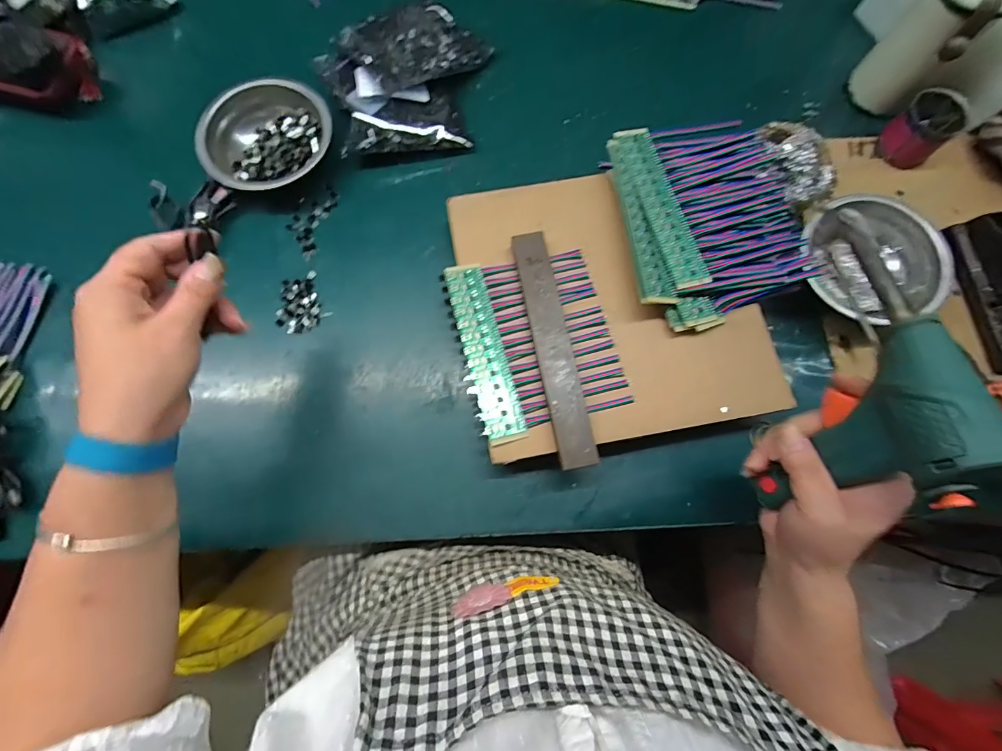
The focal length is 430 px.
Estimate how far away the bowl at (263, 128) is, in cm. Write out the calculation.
Edges: (194, 133), (333, 132)
True size ~ 14.3 cm
Size in pixels = sqrt((333 - 194)**2 + (133 - 132)**2) = 139 px
Depth = focal length * true size / size in pixels = 430 * 14.3 / 139 = 44.2 cm
